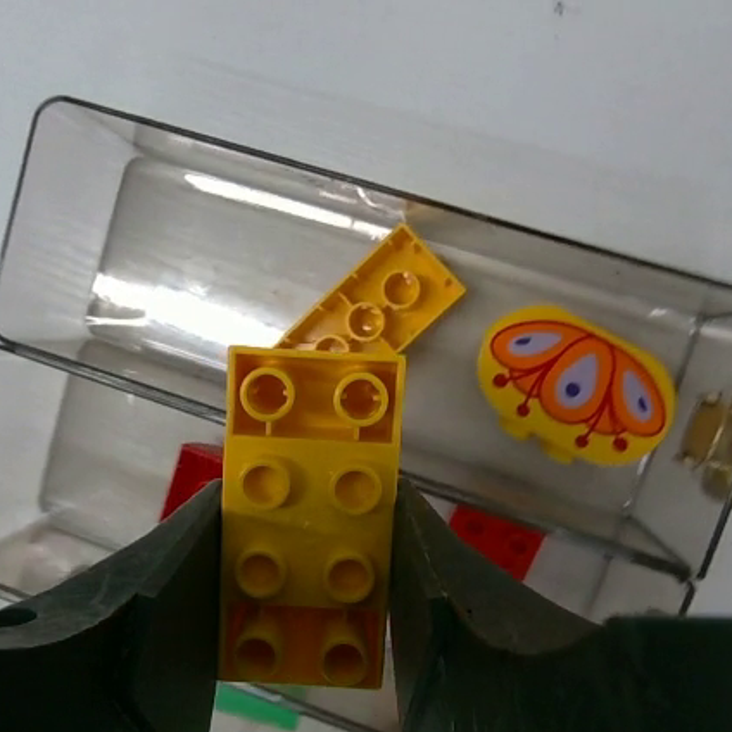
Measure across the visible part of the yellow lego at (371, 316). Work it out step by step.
True span ≈ 3.1 cm
Endpoints: (341, 283), (402, 348)
Span in pixels = √((402 − 341)² + (348 − 283)²) = 89 px
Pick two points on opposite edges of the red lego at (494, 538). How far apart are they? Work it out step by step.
True span ≈ 3.2 cm
Endpoints: (450, 517), (533, 558)
Span in pixels = √((533 − 450)² + (558 − 517)²) = 93 px
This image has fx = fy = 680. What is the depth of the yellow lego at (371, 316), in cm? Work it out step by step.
Depth = focal length × true span ÷ span in pixels = 680 × 3.1 ÷ 89 = 23.7 cm
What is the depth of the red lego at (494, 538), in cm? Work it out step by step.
Depth = focal length × true span ÷ span in pixels = 680 × 3.2 ÷ 93 = 23.4 cm
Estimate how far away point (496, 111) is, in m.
0.240
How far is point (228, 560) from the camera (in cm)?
12.9
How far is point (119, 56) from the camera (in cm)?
25.8
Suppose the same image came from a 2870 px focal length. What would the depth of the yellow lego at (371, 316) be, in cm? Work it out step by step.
Depth = focal length × true span ÷ span in pixels = 2870 × 3.1 ÷ 89 = 100.0 cm
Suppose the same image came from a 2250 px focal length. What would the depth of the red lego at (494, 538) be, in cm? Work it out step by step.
Depth = focal length × true span ÷ span in pixels = 2250 × 3.2 ÷ 93 = 77.4 cm
